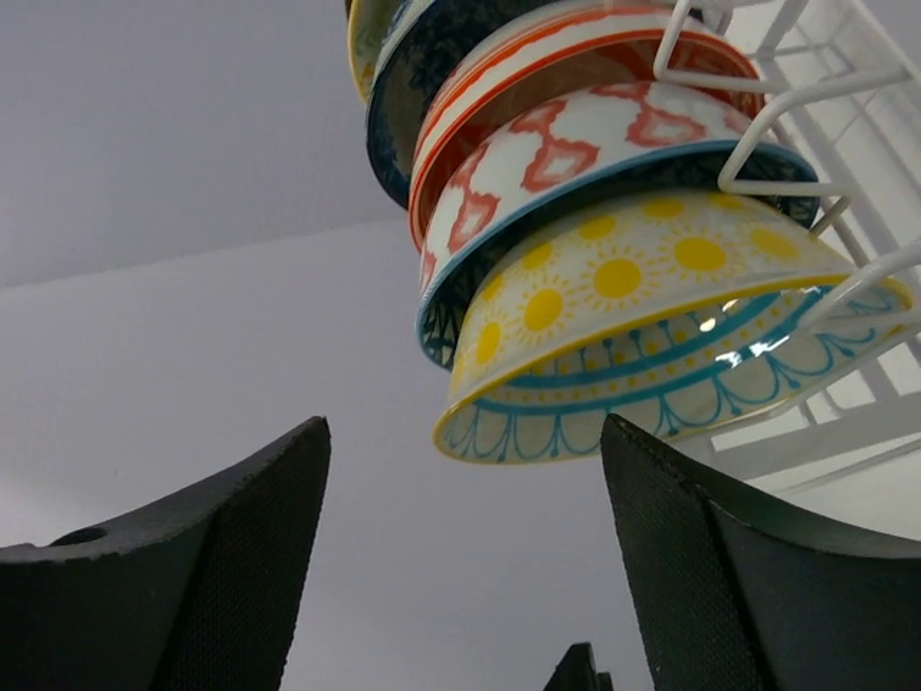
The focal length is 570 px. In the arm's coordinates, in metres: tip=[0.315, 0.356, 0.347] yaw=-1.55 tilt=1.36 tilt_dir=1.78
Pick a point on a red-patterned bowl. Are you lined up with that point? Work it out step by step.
Red-patterned bowl: pixel (576, 144)
Where the gripper would land if lowered vertically: (837, 346)
Offset right in the picture ≈ -0.037 m
Offset up in the picture ≈ 0.054 m
Picture right, in the arm's axes = (cos(yaw), sin(yaw)) = (cos(-1.55), sin(-1.55)) = (0.021, -1.000)
Picture up, in the arm's axes = (-sin(yaw), cos(yaw)) = (1.000, 0.021)
Move = offset right × picture right + offset up × picture up = -0.037 × (0.021, -1.000) + 0.054 × (1.000, 0.021) = (0.053, 0.038) m
Target = tip + move = (0.315, 0.356) + (0.053, 0.038) = (0.368, 0.394) m
Distance to move = √(0.053² + 0.038²) = 0.065 m
Lined up (within 0.02 m)? 0.065 ≥ 0.02, so no
